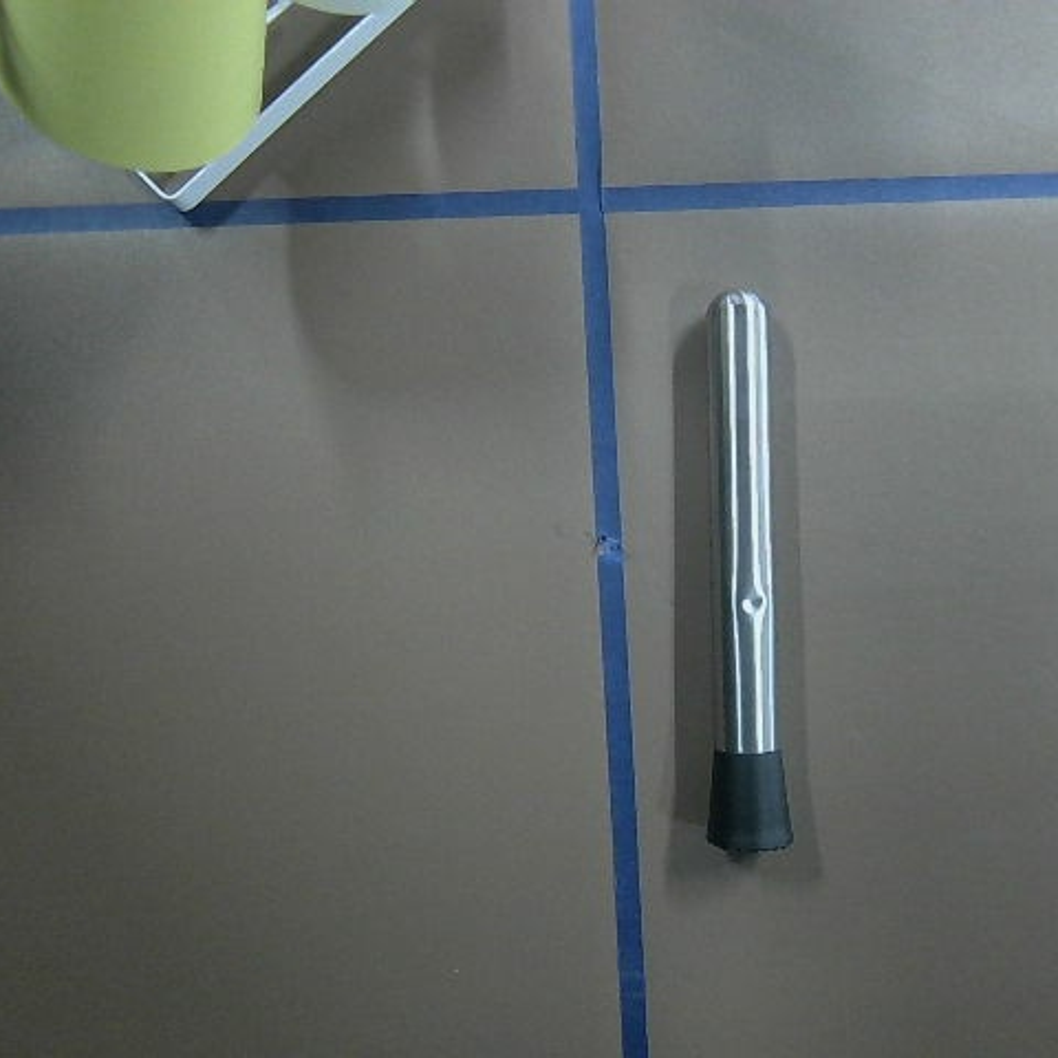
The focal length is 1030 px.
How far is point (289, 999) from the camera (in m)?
0.386
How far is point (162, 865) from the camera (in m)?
0.384
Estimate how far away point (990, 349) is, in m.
0.405
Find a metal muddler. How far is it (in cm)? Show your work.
Location: (746, 776)
Endpoints: (750, 294), (750, 849)
Size in the image = 849 - 294 = 555 px
Physical size ≈ 20.4 cm
Depth = focal length * physical size / size in the image = 1030 * 20.4 / 555 = 37.9 cm
